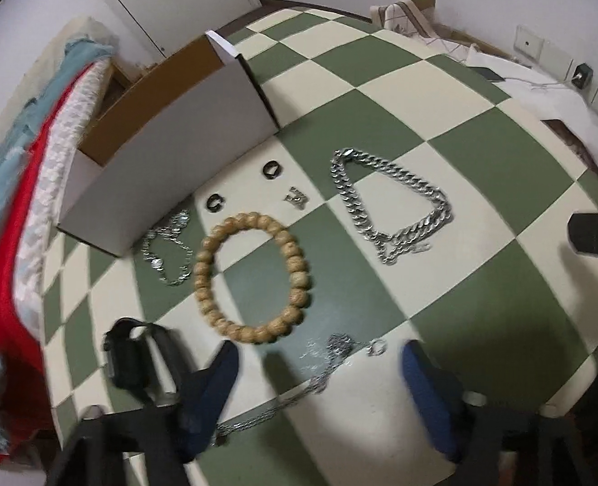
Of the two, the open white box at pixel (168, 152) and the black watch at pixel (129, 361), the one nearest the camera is the black watch.
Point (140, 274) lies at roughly nineteen centimetres from the camera.
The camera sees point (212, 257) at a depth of seventeen centimetres.
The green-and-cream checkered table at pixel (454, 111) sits fifteen centimetres from the camera.
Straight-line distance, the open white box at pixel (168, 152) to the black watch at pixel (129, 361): thirteen centimetres.
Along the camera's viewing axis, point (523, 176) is twelve centimetres out.
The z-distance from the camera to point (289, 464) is eleven centimetres.
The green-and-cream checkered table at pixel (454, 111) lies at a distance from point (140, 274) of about twenty-five centimetres.
